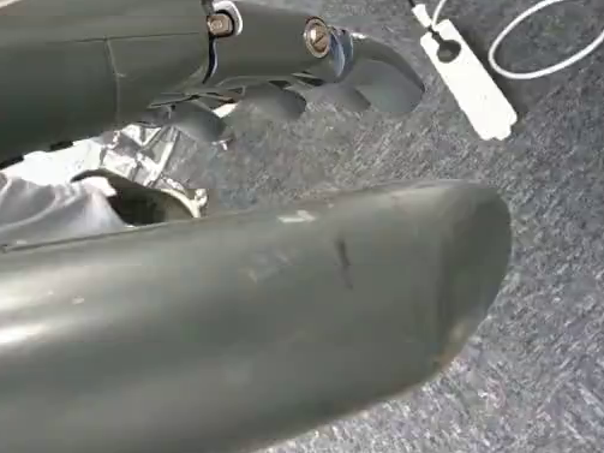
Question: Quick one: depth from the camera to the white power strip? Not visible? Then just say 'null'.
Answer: 68.4 centimetres.

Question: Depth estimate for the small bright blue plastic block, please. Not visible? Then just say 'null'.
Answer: null

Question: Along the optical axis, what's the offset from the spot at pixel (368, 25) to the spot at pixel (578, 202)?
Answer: -27.5 centimetres.

